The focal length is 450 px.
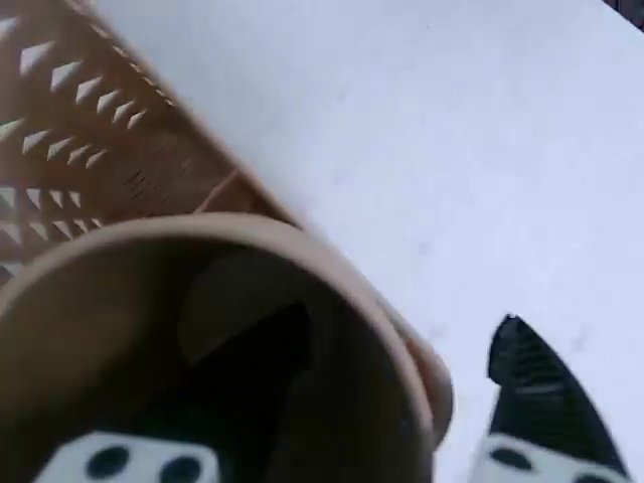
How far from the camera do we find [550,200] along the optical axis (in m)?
0.273

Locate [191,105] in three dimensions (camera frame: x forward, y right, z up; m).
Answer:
(0.239, -0.073, 0.072)

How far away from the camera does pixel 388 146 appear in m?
0.257

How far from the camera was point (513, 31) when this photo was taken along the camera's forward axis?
266 mm

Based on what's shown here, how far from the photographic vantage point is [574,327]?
0.912 ft

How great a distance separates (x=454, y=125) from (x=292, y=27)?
10.5 cm

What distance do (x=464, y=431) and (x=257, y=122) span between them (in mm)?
215

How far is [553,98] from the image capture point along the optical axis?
27.1 centimetres

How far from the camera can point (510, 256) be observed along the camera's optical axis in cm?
27.0

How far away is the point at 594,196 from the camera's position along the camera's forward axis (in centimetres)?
27.7

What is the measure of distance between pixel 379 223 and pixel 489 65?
0.112 metres

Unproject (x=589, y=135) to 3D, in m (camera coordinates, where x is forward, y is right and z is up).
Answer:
(0.275, 0.156, 0.064)

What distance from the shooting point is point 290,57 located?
24.7 centimetres

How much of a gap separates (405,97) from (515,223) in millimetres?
99

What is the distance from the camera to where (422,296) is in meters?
0.263

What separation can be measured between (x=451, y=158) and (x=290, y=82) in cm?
10.1

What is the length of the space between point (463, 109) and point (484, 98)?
0.048 feet

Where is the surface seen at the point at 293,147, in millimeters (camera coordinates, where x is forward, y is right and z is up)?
(249, -20, 52)
